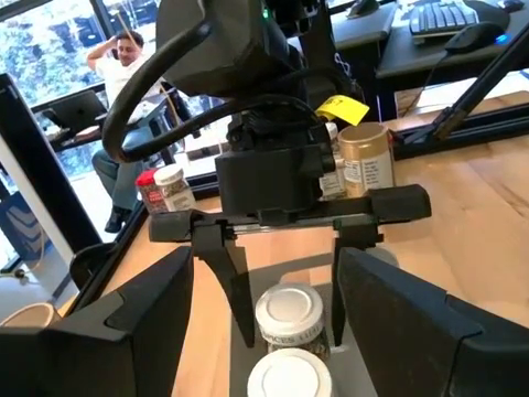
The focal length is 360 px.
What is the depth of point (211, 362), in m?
0.350
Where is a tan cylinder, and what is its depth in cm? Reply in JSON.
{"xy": [364, 139], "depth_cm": 43.7}
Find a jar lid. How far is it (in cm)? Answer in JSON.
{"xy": [290, 303], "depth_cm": 23.5}
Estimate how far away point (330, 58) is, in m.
0.543
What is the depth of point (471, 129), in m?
0.552
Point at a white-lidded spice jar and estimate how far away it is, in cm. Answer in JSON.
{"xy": [170, 181], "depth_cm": 53.2}
